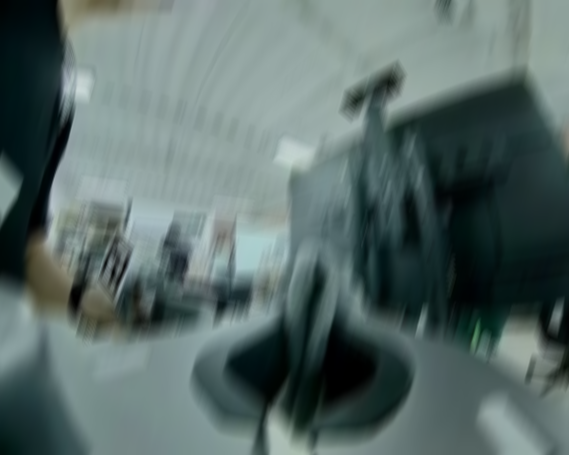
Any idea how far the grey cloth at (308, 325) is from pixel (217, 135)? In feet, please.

about 8.9 ft

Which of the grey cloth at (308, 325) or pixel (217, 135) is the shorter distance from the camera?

the grey cloth at (308, 325)

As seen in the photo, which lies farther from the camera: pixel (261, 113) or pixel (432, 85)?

pixel (261, 113)

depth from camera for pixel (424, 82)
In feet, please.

about 3.8 ft

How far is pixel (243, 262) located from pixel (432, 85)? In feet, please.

about 11.3 ft

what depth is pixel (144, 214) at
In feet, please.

about 13.7 ft

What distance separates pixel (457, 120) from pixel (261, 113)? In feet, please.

about 7.2 ft

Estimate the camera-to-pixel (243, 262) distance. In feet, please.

about 9.1 ft

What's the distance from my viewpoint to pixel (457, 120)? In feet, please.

about 1.1 ft

